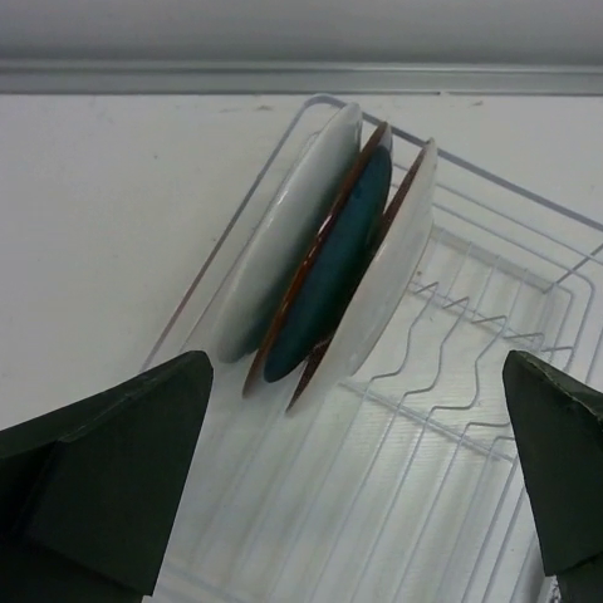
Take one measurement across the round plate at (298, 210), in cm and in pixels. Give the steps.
True span: about 16.4 cm
Edges: (220, 358), (353, 103)
Span in the image = sqrt((353 - 220)^2 + (358 - 103)^2) = 288 px
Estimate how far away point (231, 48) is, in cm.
52.7
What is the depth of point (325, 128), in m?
0.262
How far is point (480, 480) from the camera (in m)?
0.430
